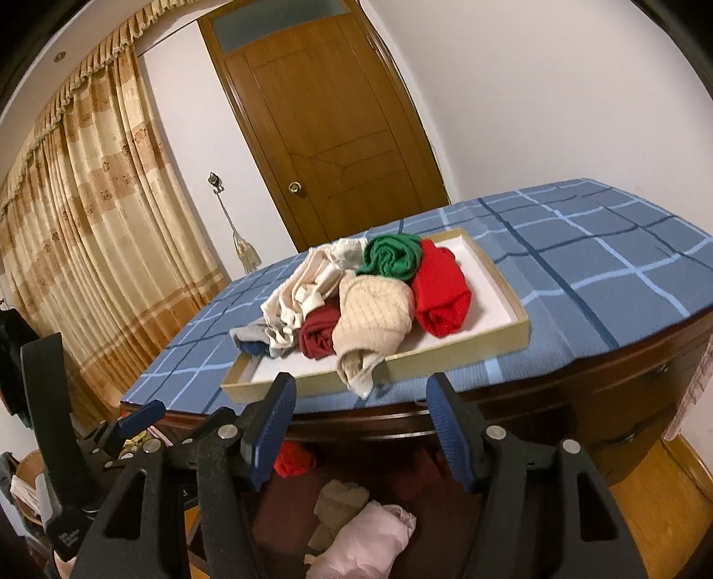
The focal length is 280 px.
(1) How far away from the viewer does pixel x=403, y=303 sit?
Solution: Depth: 24.7 cm.
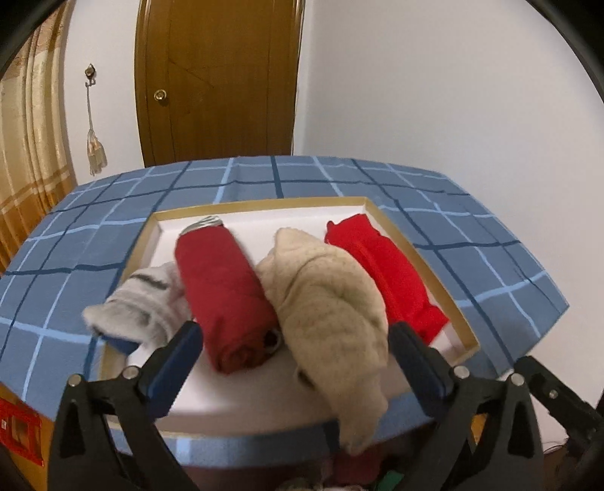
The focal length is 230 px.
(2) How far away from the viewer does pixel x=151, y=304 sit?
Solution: Depth: 14.9 cm.
